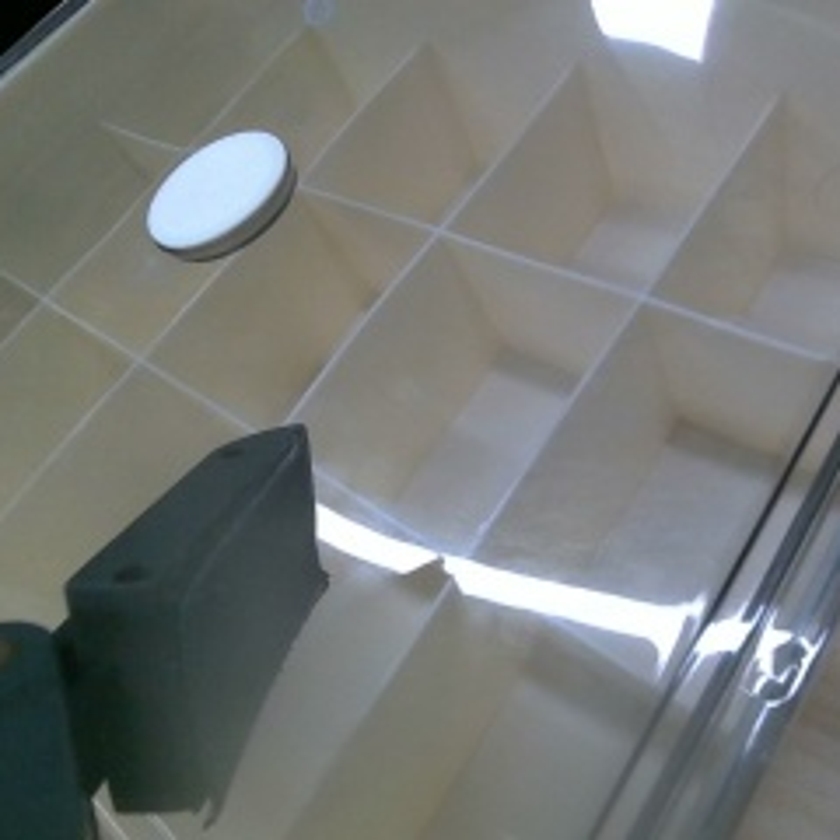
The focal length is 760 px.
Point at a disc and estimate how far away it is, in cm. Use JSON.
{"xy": [218, 194], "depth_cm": 16.0}
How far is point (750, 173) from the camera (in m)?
0.170
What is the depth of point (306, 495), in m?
0.095
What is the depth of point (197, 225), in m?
0.157
